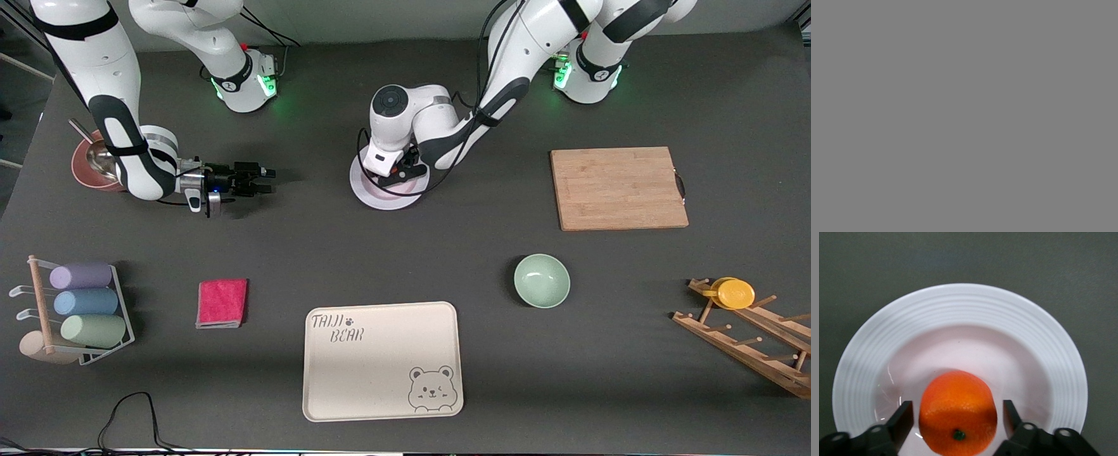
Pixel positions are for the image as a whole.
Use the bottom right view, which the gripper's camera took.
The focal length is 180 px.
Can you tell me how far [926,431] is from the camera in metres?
0.13

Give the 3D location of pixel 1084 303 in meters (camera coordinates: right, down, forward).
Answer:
(0.108, -0.040, 0.169)

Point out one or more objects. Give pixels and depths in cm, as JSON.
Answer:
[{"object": "orange", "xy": [957, 412], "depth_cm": 12.8}]

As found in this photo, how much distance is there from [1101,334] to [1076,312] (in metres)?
0.04

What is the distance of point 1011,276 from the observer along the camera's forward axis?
162 mm

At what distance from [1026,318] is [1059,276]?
59mm

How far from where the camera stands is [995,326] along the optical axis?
148mm

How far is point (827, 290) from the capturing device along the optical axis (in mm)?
161

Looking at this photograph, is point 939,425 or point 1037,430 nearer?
point 1037,430

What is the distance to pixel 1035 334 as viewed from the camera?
5.75 inches

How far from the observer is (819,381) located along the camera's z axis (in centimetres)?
18.0

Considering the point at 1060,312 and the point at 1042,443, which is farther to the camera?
the point at 1060,312

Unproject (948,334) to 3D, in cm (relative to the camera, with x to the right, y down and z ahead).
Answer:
(-1.8, -1.0, 15.6)

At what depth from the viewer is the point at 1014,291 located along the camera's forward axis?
0.541ft

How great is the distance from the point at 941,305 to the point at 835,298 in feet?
0.34

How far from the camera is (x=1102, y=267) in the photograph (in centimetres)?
16.3

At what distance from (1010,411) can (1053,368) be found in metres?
0.05

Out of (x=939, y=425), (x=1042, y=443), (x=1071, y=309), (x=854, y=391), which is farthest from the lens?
(x=1071, y=309)
